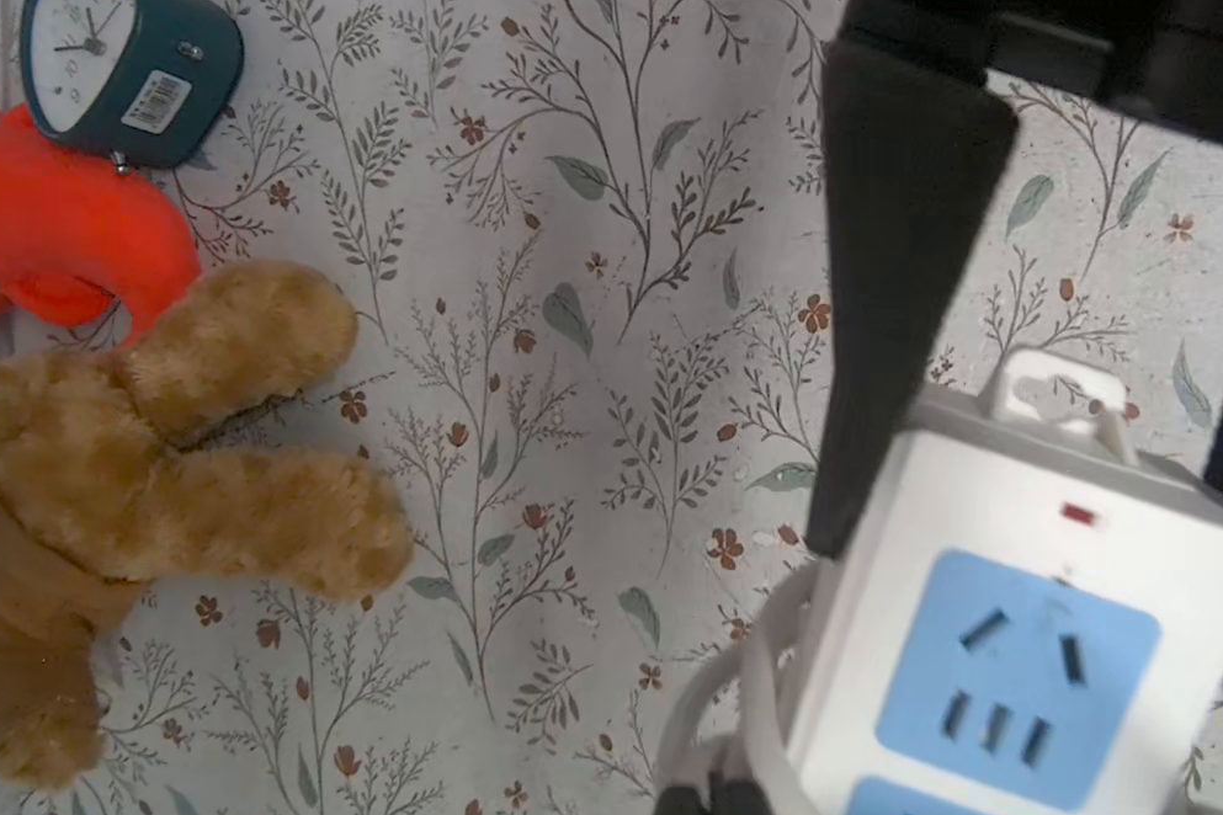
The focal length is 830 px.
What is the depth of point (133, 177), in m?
0.408
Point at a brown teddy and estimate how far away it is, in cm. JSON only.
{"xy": [56, 499], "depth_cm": 33.8}
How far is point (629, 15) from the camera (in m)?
0.365
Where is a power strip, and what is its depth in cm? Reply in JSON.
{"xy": [1032, 612], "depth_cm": 12.1}
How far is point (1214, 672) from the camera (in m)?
0.120
